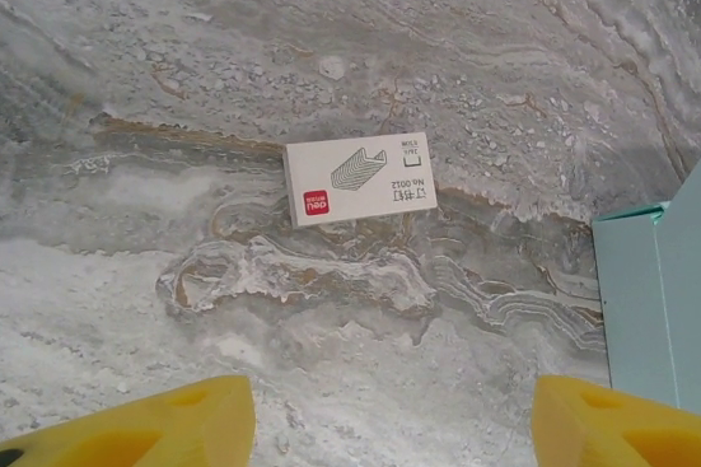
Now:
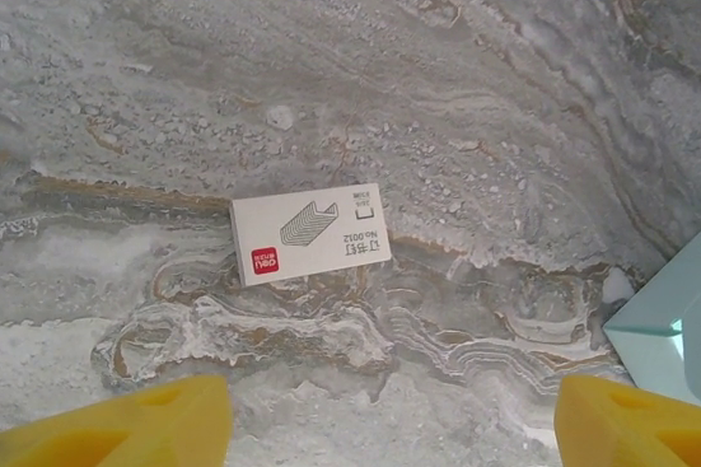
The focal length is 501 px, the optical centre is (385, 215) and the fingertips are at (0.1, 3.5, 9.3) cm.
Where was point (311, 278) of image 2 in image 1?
[359, 223]
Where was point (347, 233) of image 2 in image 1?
[395, 180]
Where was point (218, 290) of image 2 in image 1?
[271, 231]
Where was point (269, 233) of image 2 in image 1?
[320, 176]
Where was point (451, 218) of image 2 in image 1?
[496, 171]
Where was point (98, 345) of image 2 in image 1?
[162, 276]
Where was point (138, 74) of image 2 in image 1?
[198, 23]
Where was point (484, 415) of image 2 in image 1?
[522, 364]
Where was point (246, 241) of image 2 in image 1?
[298, 183]
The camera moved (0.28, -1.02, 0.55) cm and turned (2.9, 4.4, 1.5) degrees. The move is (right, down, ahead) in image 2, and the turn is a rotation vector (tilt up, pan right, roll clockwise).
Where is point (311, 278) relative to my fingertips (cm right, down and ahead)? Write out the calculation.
Same point in image 1: (359, 223)
Lens distortion: small
Corrected for the turn = (359, 223) rotated by (-2.9, -4.4, -1.5) degrees = (321, 250)
Parallax in y = 250 - 278 = -28 px
Pixels from centre = 250 - 215 = 35 px
Depth = (focal length · move down - pixels from centre · move ahead) / parallax = (501 · (-1.02) - 35 · 0.55) / (-28) = (-511.02 - 19.25) / (-28) = -530.27 / (-28) = 18.9 cm
Right of the camera = (x - centre x) · depth / focal length = (311 - 385) · 18.9 / 501 = -2.8 cm
Down from the camera = (y - centre y) · depth / focal length = (278 - 215) · 18.9 / 501 = 2.4 cm
From the fingertips = (right, down, depth) - fingertips = (-2.8, 2.4, 18.9) - (0.1, 3.5, 9.3) = (-2.9, -1.1, 9.6) cm
Between the fingers? no
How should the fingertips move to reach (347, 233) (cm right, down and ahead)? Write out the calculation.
Same point in image 1: (395, 180)
Lens distortion: small
Corrected for the turn = (395, 180) rotated by (-2.9, -4.4, -1.5) degrees = (356, 206)
Parallax in y = 206 - 233 = -27 px
Pixels from centre = 206 - 215 = -9 px
Depth = (focal length · move down - pixels from centre · move ahead) / parallax = (501 · (-1.02) - (-9) · 0.55) / (-27) = (-511.02 - (-4.95)) / (-27) = -506.07 / (-27) = 18.7 cm
Right of the camera = (x - centre x) · depth / focal length = (347 - 385) · 18.7 / 501 = -1.4 cm
Down from the camera = (y - centre y) · depth / focal length = (233 - 215) · 18.7 / 501 = 0.7 cm
From the fingertips = (right, down, depth) - fingertips = (-1.4, 0.7, 18.7) - (0.1, 3.5, 9.3) = (-1.5, -2.8, 9.4) cm
Between the fingers? no
